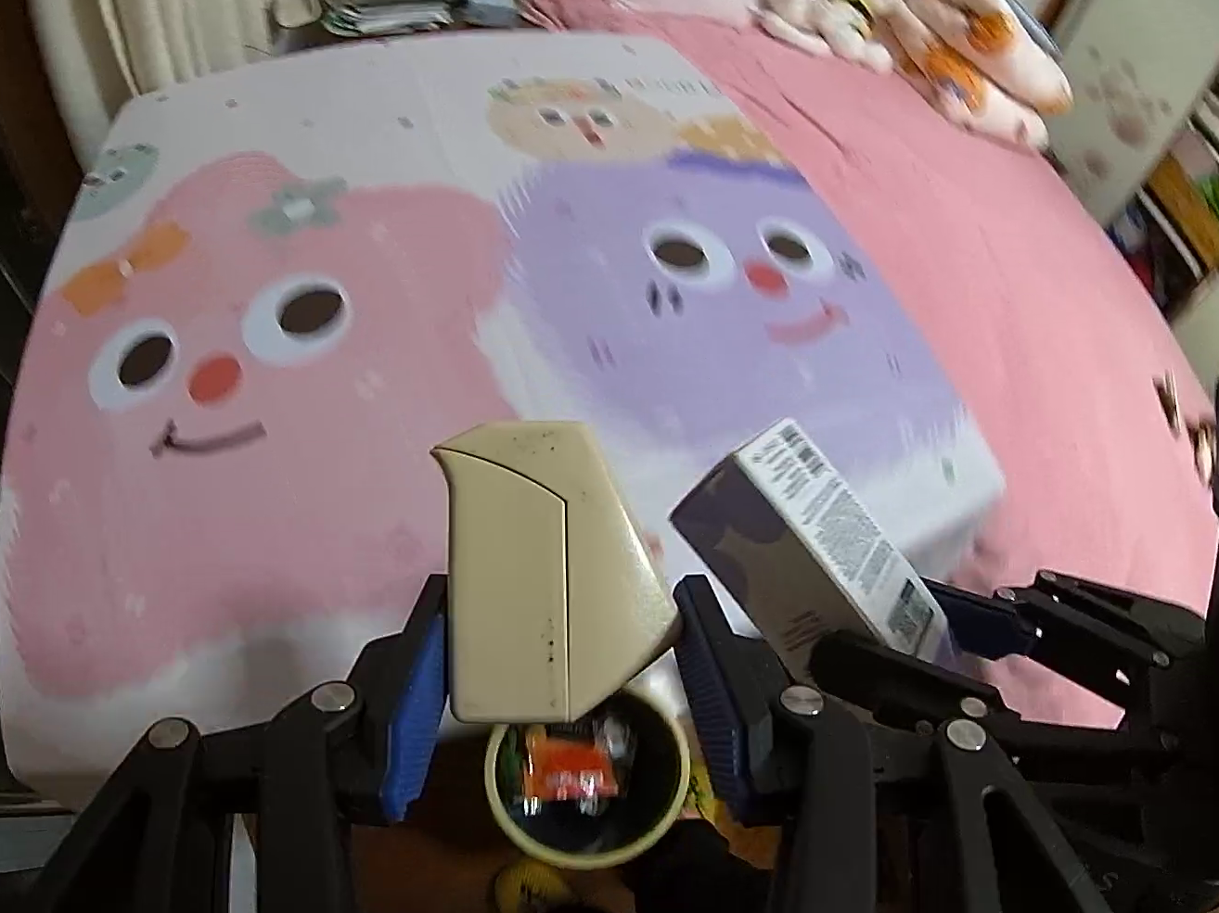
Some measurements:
1. How far should the jaws open to grab the cream-coloured box @ (539,572)? Roughly is fine.
Approx. 4 cm
2. Which of the cream-coloured box @ (539,572) and the cartoon-face blanket @ (469,303) is the camera farther from?
The cartoon-face blanket
3. depth of the round cream trash bin @ (590,794)
Roughly is fine.
Approx. 63 cm
